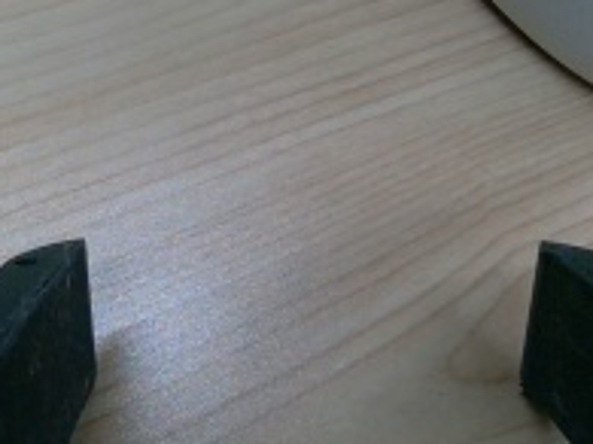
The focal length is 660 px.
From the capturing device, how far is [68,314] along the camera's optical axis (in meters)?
0.083

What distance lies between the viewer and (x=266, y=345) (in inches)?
4.81

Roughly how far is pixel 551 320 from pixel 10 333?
0.072 m

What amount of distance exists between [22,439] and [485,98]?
0.403 feet

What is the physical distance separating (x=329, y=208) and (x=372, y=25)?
0.165 feet

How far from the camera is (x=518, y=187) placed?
146 mm

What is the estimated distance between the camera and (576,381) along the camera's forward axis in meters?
0.090

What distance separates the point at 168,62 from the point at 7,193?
47 millimetres

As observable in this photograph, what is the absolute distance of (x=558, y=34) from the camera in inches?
6.11

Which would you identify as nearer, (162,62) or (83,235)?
(83,235)

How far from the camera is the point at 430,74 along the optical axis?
0.505 feet

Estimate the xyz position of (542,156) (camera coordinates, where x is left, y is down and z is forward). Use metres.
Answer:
(-0.054, -0.014, 0.151)

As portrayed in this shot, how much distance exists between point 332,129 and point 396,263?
34mm

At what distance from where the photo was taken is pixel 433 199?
5.58 inches

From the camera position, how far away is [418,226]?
13.8 cm

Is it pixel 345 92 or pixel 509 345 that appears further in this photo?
pixel 345 92

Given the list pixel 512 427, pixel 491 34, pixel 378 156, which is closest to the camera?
pixel 512 427

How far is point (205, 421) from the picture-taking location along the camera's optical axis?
0.375 feet

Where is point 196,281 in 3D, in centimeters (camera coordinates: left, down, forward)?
(2.0, 1.2, 12.7)

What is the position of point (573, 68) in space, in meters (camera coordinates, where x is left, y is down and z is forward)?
(-0.063, -0.035, 0.158)

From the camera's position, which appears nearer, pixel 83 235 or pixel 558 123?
pixel 83 235

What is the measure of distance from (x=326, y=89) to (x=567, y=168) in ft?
0.182

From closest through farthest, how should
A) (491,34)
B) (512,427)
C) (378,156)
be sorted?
1. (512,427)
2. (378,156)
3. (491,34)
